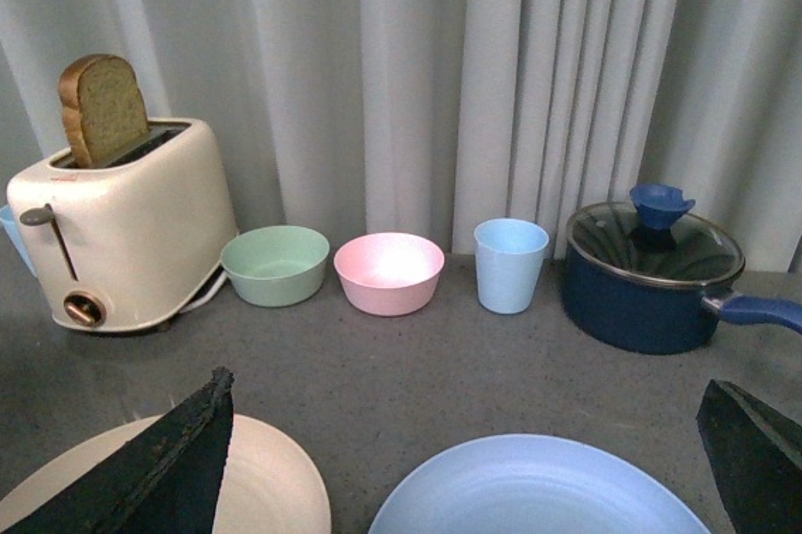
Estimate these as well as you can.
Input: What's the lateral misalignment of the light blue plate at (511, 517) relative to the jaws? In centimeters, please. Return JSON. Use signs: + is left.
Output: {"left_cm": -5.7}
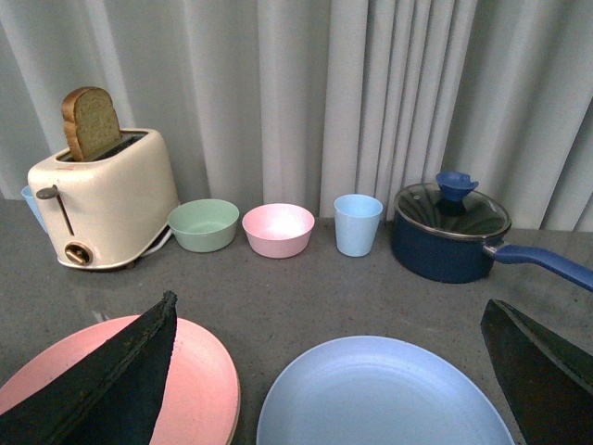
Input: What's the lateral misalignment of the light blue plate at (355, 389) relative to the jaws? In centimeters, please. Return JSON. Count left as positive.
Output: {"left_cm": -5.3}
